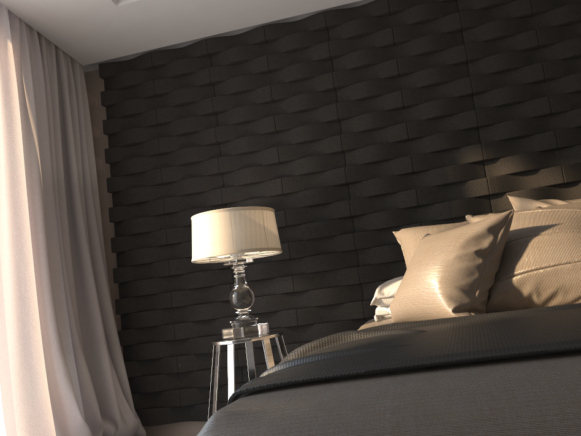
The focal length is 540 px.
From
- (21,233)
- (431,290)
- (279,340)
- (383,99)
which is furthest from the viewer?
(383,99)

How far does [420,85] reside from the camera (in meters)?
3.12

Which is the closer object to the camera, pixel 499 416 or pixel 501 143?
pixel 499 416

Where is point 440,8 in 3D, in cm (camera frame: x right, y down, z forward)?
(89, -125, 313)

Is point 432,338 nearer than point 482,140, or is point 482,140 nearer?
point 432,338

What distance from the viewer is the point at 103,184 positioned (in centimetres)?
380

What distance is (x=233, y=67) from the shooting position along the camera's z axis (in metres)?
3.52

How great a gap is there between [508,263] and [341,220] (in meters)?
1.36

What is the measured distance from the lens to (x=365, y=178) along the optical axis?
125 inches

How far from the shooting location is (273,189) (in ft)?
10.9

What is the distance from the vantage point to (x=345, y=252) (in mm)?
3176

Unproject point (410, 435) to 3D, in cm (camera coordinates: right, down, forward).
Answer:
(21, 38, 93)

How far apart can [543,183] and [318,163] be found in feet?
4.24

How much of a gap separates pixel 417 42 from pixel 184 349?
2356 millimetres

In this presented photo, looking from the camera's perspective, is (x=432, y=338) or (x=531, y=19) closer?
(x=432, y=338)

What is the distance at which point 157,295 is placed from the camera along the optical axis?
3.51 metres

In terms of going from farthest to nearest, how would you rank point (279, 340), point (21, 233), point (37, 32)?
point (37, 32)
point (21, 233)
point (279, 340)

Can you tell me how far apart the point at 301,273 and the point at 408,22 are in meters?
1.64

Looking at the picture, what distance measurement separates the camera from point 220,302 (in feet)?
11.1

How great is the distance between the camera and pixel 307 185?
329 centimetres

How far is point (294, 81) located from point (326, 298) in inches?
53.6

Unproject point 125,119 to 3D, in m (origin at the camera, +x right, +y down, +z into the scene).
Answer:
(-1.10, -0.66, 3.73)

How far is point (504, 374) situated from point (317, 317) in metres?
2.20
